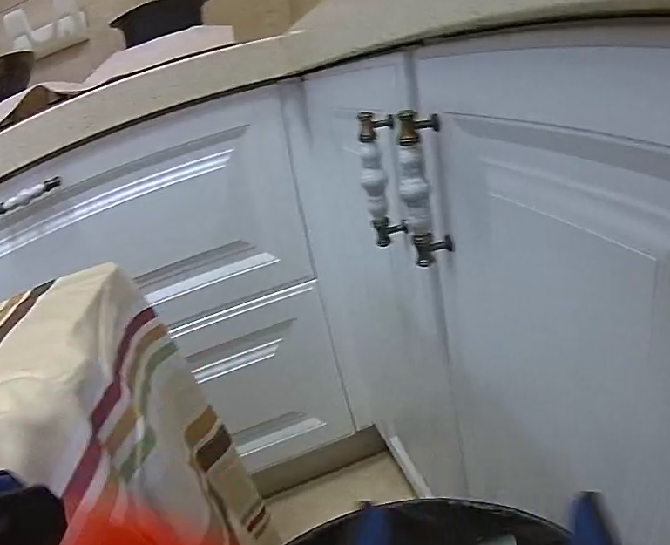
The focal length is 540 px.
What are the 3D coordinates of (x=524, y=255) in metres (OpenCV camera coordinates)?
(0.109, -0.012, 0.299)

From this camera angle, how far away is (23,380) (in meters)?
0.267

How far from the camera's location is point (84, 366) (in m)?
0.294

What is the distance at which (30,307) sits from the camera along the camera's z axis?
0.412m

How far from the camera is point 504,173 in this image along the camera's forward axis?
0.973ft

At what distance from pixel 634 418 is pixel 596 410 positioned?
0.033 metres

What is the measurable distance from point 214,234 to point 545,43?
0.625 metres

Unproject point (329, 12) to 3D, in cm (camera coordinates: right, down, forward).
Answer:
(-1.8, -23.9, 45.3)

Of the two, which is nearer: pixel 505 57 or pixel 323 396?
pixel 505 57

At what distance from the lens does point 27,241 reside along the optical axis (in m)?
0.697

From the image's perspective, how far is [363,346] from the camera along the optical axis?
0.838 metres

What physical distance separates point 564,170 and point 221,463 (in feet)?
1.515

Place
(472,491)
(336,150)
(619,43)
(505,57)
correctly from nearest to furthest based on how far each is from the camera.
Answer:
(619,43) → (505,57) → (472,491) → (336,150)

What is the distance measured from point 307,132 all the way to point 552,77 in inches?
22.72

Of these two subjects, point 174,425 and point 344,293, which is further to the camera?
point 344,293

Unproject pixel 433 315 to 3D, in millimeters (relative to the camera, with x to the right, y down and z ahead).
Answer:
(87, 38, 468)

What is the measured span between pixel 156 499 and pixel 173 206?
1.692 feet

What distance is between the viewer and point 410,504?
1.083 feet

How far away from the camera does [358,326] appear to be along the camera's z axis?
0.820 m

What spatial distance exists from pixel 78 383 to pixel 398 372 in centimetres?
45.3

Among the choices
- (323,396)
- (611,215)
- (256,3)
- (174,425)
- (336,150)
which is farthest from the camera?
(256,3)

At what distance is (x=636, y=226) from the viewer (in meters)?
0.201

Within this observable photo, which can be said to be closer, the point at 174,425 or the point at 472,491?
the point at 174,425
